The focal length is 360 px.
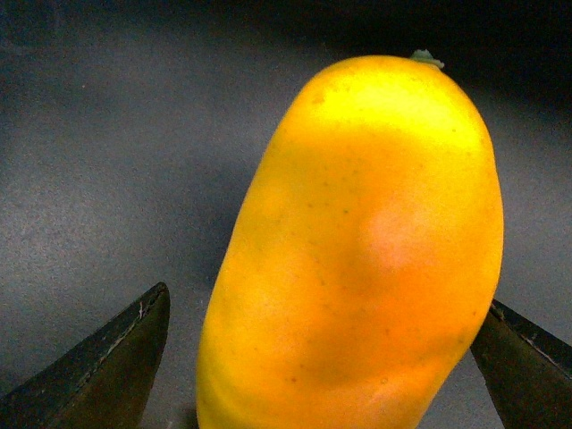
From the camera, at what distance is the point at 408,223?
64 mm

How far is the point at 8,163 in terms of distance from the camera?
0.13 m

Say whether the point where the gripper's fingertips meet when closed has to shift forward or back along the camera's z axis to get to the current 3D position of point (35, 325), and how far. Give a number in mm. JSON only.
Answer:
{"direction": "forward", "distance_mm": 29}

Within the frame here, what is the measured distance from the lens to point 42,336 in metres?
0.13

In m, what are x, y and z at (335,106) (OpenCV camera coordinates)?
(0.009, -0.021, 0.067)

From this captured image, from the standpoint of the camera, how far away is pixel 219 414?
0.263ft

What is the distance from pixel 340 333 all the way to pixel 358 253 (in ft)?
0.05

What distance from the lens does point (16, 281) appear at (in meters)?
0.13

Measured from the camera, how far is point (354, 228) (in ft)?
0.21

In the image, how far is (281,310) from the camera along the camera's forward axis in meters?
0.07

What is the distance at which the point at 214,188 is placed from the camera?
12.2cm

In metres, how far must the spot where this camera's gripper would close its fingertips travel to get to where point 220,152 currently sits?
0.06

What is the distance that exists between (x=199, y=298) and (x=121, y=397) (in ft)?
0.17

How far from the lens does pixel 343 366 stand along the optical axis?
6.7 centimetres

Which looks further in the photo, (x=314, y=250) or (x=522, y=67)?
(x=522, y=67)

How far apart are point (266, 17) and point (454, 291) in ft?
0.34

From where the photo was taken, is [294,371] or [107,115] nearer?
[294,371]

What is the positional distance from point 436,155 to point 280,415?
5.9 centimetres

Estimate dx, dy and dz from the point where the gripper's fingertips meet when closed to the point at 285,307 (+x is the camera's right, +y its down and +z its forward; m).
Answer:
(-0.008, -0.006, -0.034)

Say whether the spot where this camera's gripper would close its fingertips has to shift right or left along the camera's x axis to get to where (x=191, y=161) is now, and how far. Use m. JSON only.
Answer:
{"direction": "left", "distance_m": 0.040}

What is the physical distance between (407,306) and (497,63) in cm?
9.7

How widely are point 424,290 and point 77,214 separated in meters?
0.12

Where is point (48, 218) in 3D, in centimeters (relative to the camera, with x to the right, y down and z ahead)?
(-8.5, 0.0, 12.7)

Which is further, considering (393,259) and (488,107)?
(488,107)

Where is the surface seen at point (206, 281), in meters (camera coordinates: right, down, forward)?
(-0.028, 0.022, 0.125)
